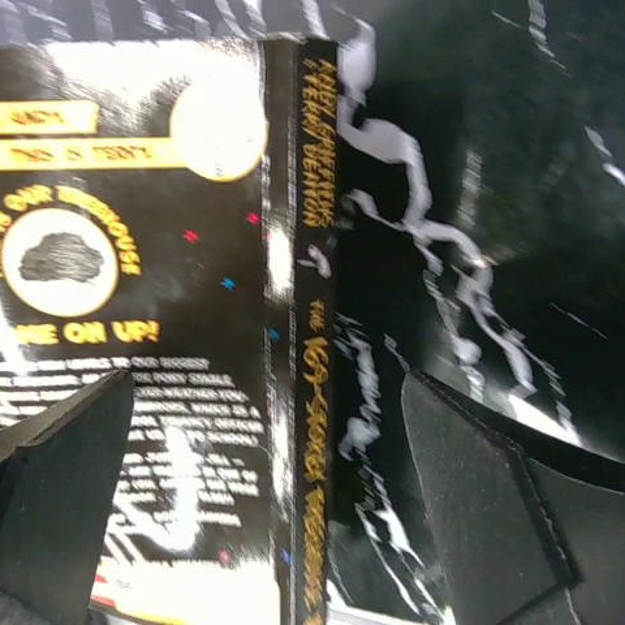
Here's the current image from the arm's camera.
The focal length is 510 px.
Need depth of the black-covered book at x=77, y=211 from the camera. Answer in mm. -> Around 135 millimeters.
can u tell if the black-covered book at x=77, y=211 is left or right of gripper -> Left.
